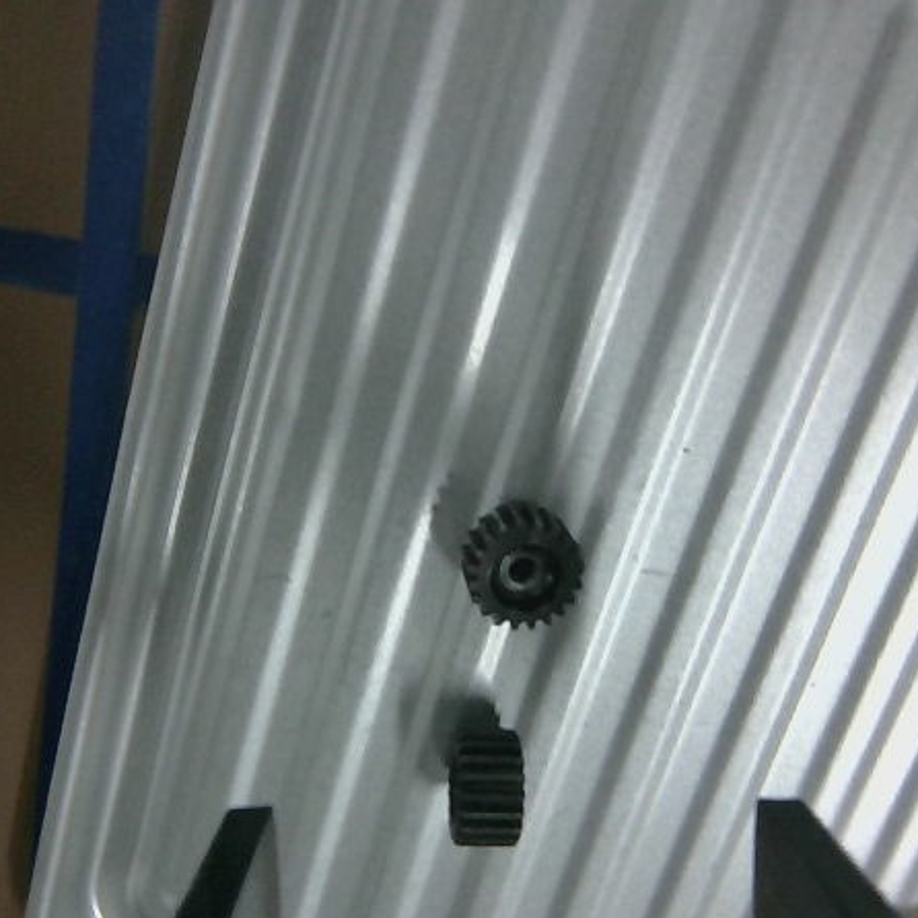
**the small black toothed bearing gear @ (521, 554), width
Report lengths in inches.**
Approx. 0.8 inches.

